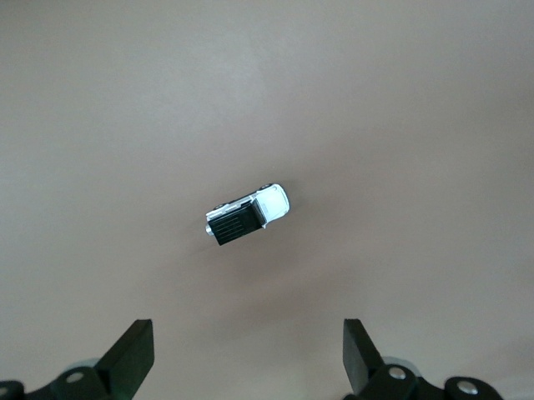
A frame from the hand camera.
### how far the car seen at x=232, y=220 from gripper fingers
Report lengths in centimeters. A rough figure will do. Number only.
31

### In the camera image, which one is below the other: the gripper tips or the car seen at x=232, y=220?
the gripper tips

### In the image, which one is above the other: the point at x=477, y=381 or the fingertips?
the fingertips

